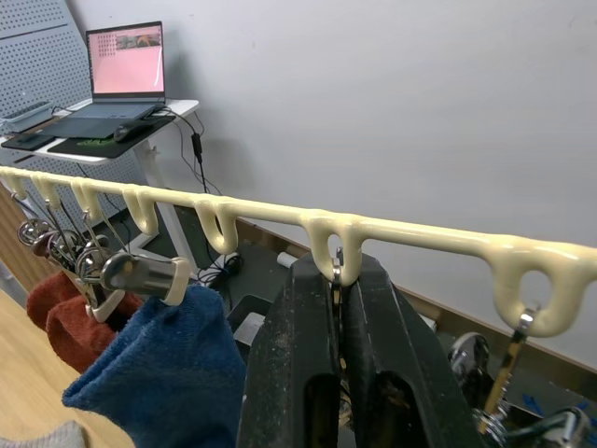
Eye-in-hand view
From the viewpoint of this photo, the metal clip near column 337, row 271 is 8.0 cm away.
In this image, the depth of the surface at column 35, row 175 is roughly 13.1 cm.
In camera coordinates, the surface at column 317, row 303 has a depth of 7.1 cm.
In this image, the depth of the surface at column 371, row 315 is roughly 7.0 cm.
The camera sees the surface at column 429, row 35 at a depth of 69.9 cm.
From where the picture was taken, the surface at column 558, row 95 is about 63.3 cm away.
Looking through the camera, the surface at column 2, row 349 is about 41.1 cm away.
